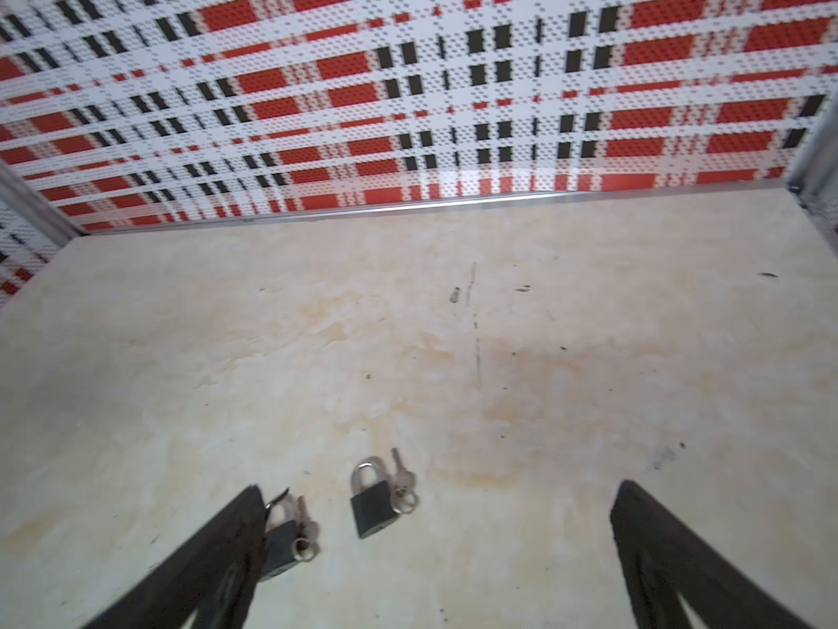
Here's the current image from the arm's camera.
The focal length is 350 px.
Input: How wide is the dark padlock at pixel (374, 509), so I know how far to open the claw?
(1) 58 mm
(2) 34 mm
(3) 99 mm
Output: 2
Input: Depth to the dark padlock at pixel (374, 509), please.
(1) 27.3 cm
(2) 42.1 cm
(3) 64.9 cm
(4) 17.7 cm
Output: 1
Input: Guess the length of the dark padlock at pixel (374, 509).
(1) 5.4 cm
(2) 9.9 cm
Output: 1
